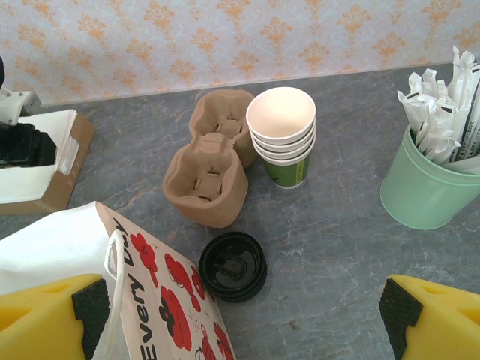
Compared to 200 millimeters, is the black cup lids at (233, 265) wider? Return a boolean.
false
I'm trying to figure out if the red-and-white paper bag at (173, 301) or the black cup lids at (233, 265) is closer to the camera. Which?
the red-and-white paper bag
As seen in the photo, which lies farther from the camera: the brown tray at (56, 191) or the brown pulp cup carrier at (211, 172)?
the brown tray
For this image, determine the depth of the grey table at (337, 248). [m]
0.432 meters
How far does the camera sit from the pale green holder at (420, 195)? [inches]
14.0 inches
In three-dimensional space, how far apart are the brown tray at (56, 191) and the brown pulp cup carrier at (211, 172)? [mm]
309 millimeters
